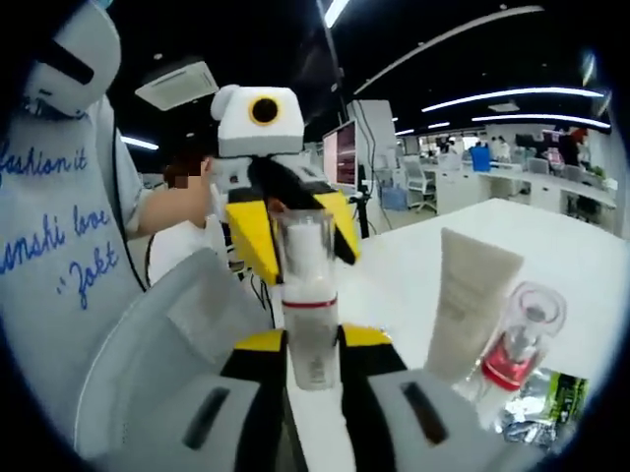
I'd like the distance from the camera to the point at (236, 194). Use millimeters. 118 millimeters
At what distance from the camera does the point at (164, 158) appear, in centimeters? 356.4 centimeters
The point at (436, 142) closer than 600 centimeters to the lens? yes
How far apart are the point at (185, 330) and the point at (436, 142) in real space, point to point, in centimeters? 561.3 centimeters
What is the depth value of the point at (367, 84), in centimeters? 323.8 centimeters
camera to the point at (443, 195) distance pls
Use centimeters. 248.2 centimeters
